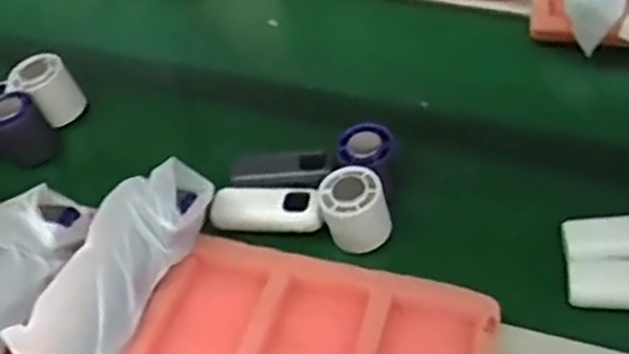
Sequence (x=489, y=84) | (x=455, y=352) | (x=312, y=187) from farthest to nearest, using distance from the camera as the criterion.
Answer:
(x=489, y=84) → (x=312, y=187) → (x=455, y=352)

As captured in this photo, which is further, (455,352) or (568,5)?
(568,5)

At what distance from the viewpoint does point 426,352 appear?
0.530 m

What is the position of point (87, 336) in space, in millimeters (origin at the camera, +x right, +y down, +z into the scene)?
(-162, 115, 527)

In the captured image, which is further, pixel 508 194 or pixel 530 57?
pixel 530 57

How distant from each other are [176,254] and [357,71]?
0.382 m

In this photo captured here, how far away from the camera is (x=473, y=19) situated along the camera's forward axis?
796mm

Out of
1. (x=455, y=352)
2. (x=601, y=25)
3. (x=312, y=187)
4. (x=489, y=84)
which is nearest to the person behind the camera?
(x=455, y=352)

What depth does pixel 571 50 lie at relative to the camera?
76.2cm

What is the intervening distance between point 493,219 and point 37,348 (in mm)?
384

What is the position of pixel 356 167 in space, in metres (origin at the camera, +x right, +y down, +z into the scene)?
(0.036, -0.008, 0.620)

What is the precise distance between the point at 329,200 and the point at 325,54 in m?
0.318

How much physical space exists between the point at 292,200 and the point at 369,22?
301mm

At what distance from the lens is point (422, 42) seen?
2.676 ft

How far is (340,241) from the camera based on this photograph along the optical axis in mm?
630

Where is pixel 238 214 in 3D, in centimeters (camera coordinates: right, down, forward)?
(-6.7, 3.3, 64.1)

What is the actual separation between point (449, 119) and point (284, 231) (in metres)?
0.193

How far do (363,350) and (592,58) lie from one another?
0.422 m

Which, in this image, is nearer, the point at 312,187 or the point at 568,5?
the point at 312,187

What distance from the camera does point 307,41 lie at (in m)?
0.876

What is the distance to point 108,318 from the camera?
53.6 cm

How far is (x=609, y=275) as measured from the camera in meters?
0.562

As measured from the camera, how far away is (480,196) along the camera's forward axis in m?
0.646
